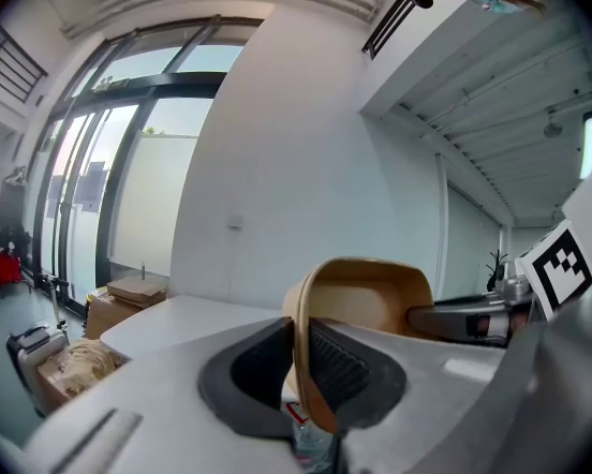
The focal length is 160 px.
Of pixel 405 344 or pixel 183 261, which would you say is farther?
pixel 183 261

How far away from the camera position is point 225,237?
0.914m

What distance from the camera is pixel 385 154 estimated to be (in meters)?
1.201

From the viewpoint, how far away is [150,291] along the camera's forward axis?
2.129ft

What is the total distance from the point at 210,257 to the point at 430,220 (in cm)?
191.9

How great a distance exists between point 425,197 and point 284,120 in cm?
145.1

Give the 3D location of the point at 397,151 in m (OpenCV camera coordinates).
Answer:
(0.925, -0.783, 1.240)

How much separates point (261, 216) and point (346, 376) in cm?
95.3

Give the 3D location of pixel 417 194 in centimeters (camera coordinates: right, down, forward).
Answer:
(114.4, -40.2, 128.9)

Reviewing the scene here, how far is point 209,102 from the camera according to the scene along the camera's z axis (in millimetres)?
1218

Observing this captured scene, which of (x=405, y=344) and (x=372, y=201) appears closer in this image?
(x=405, y=344)

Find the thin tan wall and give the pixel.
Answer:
[320, 316]

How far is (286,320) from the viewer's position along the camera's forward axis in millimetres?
97

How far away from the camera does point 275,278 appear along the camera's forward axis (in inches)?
38.28

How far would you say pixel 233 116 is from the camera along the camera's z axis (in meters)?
0.923

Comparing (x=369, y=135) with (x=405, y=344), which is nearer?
(x=405, y=344)

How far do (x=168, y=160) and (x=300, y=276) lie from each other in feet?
4.807

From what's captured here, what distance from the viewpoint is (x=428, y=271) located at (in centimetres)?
130.8
